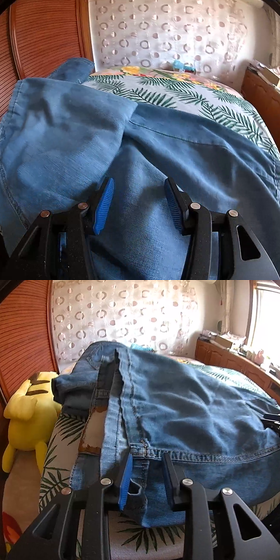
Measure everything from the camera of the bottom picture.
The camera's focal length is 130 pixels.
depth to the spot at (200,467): 12cm
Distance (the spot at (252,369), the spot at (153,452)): 160cm
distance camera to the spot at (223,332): 144cm
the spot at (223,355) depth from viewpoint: 138cm
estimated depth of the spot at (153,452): 12cm
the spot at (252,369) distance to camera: 99cm
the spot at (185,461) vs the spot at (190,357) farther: the spot at (190,357)
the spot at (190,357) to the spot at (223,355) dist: 71cm
